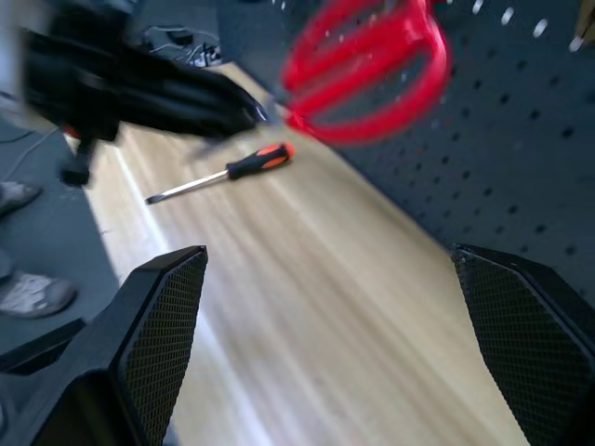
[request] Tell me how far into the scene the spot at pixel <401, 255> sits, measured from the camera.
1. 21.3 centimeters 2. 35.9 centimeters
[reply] 2
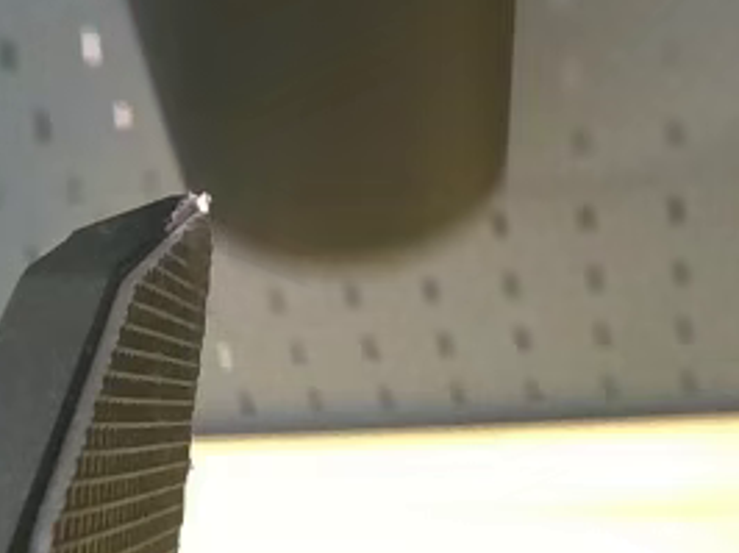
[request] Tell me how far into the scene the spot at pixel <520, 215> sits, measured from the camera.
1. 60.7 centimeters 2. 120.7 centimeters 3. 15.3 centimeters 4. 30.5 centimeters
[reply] 4
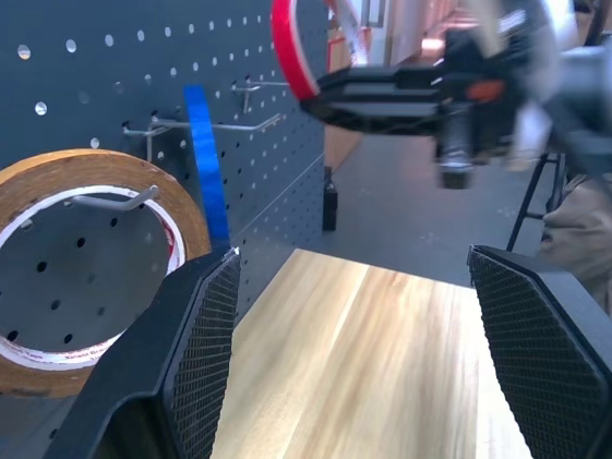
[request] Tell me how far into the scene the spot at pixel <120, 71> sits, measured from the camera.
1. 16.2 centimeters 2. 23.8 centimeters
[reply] 2
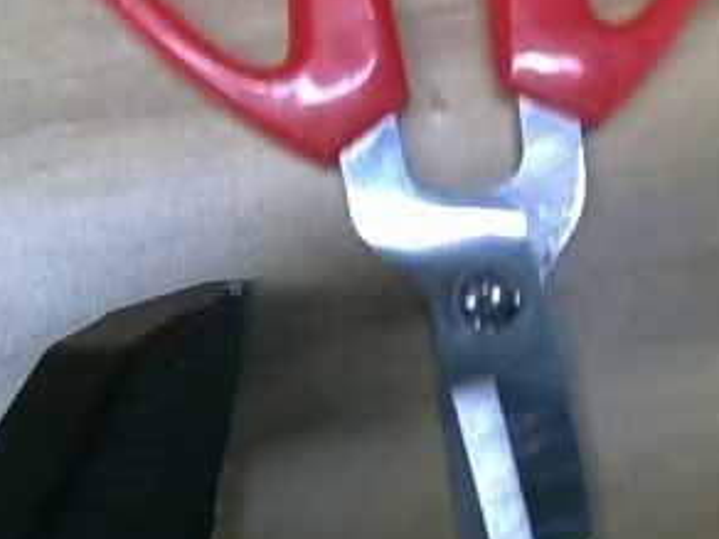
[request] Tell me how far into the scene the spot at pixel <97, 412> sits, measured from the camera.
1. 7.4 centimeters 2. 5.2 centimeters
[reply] 1
